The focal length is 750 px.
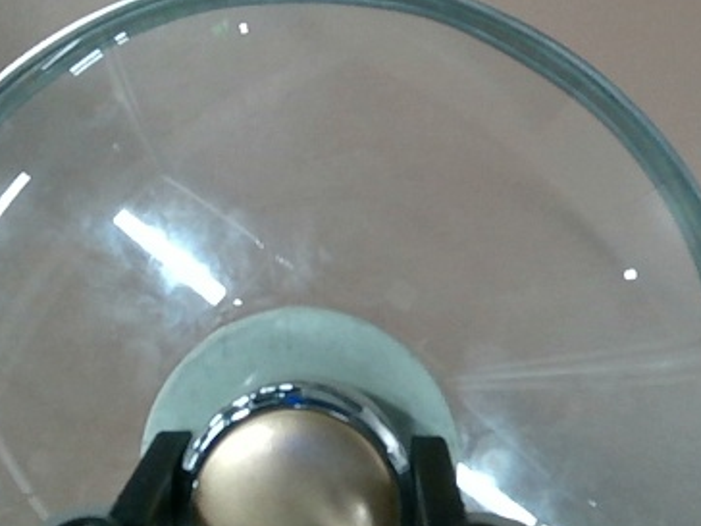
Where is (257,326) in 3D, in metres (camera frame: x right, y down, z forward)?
(-0.020, 0.014, 0.165)

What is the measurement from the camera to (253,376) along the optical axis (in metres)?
0.160

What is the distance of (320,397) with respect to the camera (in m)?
0.144

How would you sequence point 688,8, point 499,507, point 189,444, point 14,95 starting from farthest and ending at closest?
point 688,8 → point 499,507 → point 14,95 → point 189,444

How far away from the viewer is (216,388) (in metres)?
0.160

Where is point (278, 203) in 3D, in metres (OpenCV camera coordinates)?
(-0.022, -0.018, 0.229)

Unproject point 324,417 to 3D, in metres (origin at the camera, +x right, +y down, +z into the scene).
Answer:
(-0.005, 0.029, 0.141)

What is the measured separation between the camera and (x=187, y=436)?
160 millimetres

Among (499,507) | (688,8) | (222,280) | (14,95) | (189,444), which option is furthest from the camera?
(688,8)

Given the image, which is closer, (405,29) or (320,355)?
(320,355)

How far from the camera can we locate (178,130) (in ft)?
0.696

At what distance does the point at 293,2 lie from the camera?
0.199m

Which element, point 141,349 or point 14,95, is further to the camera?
point 141,349

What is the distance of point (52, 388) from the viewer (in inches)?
8.82

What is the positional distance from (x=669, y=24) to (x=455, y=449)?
0.317m

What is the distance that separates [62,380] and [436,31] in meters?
0.148

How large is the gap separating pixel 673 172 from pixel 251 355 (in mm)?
119

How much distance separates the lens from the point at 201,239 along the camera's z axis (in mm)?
218

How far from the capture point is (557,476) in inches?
9.52

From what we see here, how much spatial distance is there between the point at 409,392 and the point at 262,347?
0.033 metres

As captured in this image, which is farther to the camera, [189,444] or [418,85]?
[418,85]

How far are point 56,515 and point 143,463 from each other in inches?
4.04

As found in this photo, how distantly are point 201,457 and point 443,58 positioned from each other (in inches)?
6.61
